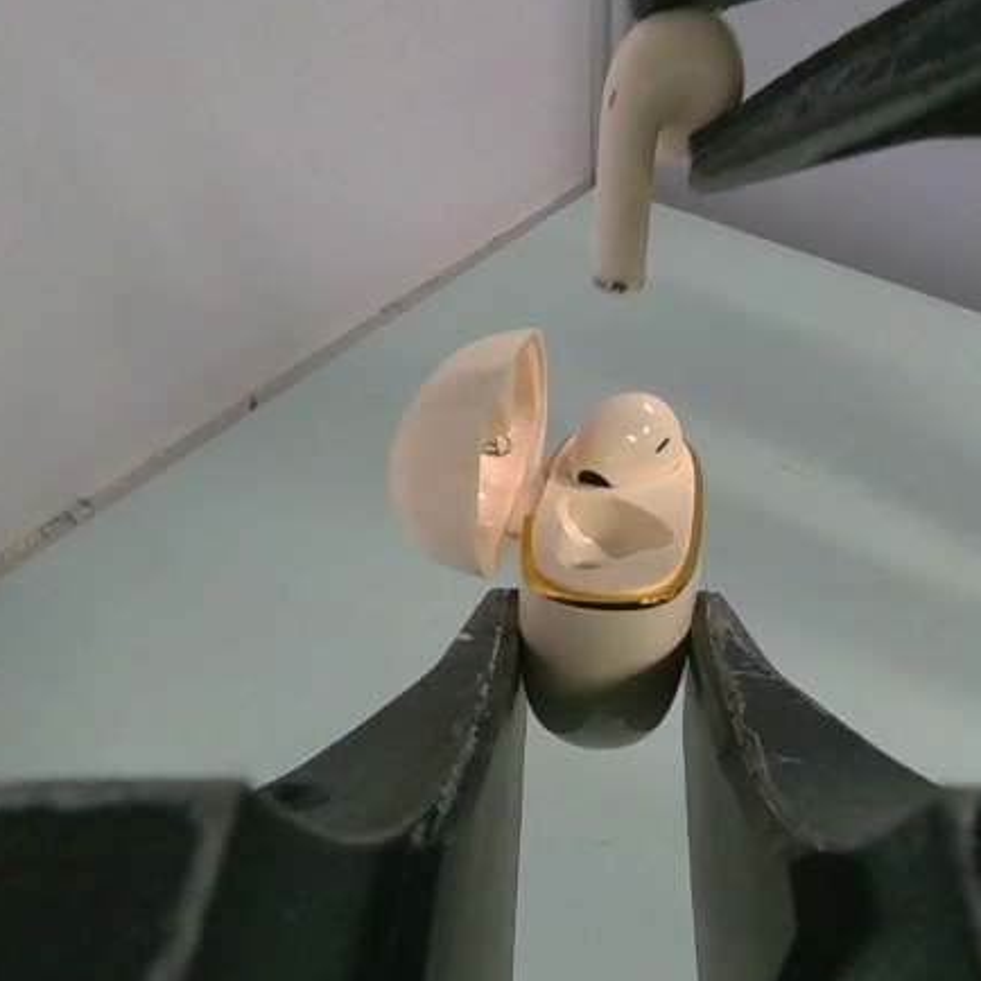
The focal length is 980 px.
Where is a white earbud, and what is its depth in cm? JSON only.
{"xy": [676, 75], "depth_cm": 10.4}
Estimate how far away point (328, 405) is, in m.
0.647
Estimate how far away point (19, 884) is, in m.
0.032
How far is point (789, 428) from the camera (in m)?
0.638
